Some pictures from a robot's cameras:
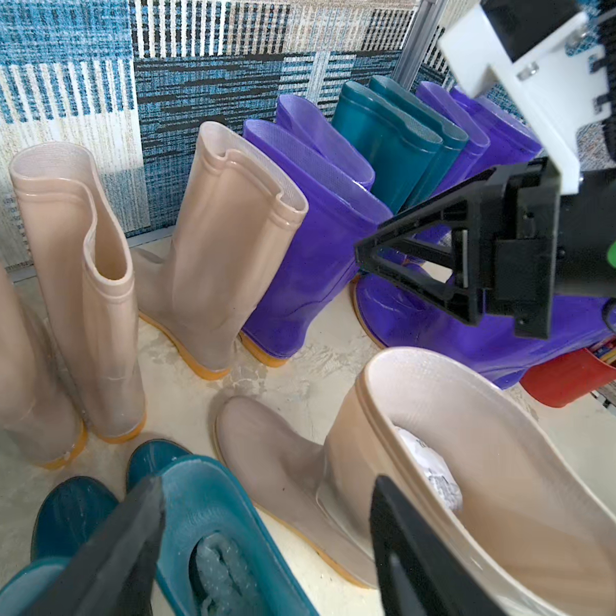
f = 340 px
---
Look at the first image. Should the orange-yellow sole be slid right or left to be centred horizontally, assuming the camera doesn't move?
right

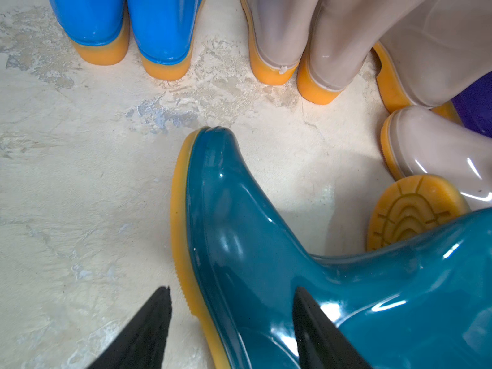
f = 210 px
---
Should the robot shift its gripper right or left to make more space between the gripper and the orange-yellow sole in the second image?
left

